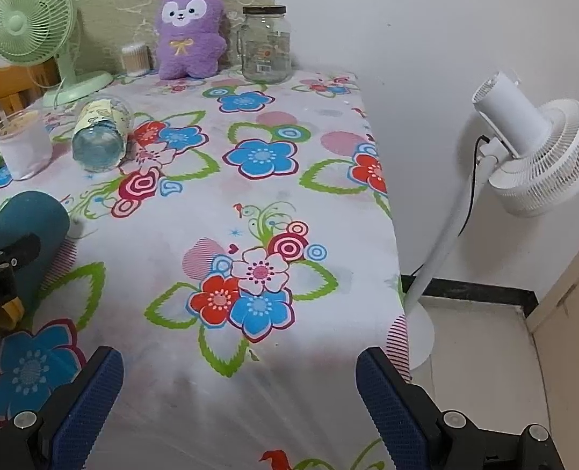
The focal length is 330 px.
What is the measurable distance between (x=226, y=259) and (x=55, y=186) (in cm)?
23.9

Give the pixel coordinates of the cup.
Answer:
(27, 231)

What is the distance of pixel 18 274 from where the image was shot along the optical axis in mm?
169

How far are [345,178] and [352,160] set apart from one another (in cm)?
4.0

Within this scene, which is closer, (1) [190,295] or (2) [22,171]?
(1) [190,295]

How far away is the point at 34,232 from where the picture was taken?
193 mm

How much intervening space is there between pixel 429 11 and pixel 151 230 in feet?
2.208

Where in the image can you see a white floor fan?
(532, 153)

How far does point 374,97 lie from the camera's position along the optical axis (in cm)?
67.2

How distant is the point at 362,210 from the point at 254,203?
0.094 metres

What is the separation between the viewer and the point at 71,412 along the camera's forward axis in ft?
0.203

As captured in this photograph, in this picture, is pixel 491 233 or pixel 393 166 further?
pixel 491 233

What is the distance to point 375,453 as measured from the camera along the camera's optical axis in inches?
5.64

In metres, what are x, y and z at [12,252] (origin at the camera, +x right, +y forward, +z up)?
(-0.173, 0.154, -0.007)

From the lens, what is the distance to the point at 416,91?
64.7 centimetres

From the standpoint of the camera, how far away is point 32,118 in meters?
0.319

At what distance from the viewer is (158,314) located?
0.651ft

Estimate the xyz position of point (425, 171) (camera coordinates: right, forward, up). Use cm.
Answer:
(34.6, 78.0, 16.2)

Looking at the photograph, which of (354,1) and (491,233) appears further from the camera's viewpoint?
(491,233)
